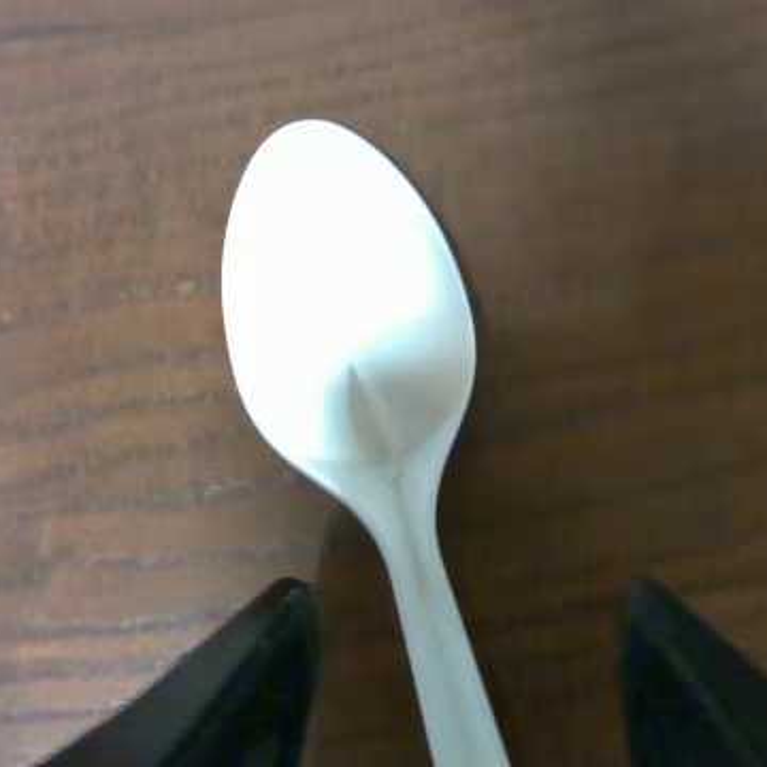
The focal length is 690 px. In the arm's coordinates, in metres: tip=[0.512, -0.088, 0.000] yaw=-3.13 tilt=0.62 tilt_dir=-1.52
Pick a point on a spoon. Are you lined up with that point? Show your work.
Spoon: pixel (348, 322)
Where the gripper would land if lowered straight down: (454, 626)
Offset right in the picture: about -0.015 m
Offset up in the picture: about 0.044 m
Picture right, in the arm's axes = (cos(yaw), sin(yaw)) = (cos(-3.13), sin(-3.13)) = (-1.000, -0.012)
Picture up, in the arm's axes = (-sin(yaw), cos(yaw)) = (0.012, -1.000)
Move = offset right * picture right + offset up * picture up = -0.015 * (-1.000, -0.012) + 0.044 * (0.012, -1.000) = (0.016, -0.044) m
Goal = tip + move = (0.512, -0.088) + (0.016, -0.044) = (0.528, -0.132) m
Distance to move = sqrt(0.016^2 + (-0.044)^2) = 0.047 m
Lined up (within 0.02 m)? 0.047 >= 0.02, so no
